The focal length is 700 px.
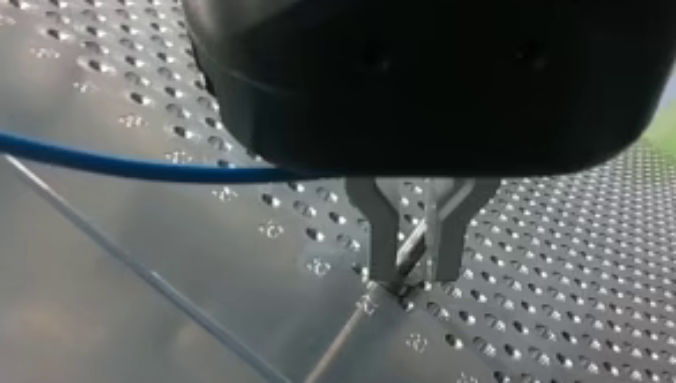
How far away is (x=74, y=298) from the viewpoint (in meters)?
0.163

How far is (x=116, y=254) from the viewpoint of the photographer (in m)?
0.183

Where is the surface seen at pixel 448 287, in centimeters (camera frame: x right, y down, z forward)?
(4.2, 3.6, 26.0)

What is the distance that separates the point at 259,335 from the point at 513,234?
0.190 metres

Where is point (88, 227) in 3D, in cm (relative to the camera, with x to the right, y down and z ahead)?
(-6.5, 0.9, 18.5)

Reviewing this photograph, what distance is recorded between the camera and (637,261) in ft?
1.338

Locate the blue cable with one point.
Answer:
(100,160)

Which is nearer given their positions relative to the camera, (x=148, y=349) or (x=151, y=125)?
(x=148, y=349)

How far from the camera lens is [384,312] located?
22.4 cm

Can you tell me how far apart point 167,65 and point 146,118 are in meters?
0.050

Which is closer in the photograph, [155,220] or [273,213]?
[155,220]

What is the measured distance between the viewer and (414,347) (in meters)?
0.217

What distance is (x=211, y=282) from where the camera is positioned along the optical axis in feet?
0.631

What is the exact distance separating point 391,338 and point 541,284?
0.117 m

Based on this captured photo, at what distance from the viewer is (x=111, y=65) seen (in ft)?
0.867

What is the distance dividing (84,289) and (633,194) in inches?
18.57

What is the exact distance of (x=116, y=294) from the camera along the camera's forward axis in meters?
0.170
